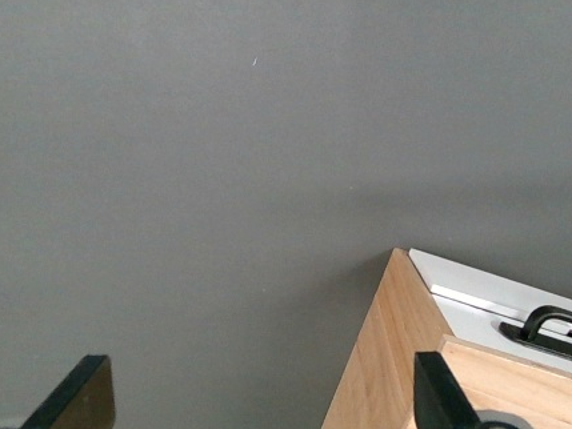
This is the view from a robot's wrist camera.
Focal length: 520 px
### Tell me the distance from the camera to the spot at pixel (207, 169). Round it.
22 in

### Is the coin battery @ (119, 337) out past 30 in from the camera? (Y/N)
coin battery not found

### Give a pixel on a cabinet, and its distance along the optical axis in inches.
(394, 399), 17 in

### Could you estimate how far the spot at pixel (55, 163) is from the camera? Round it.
22 in

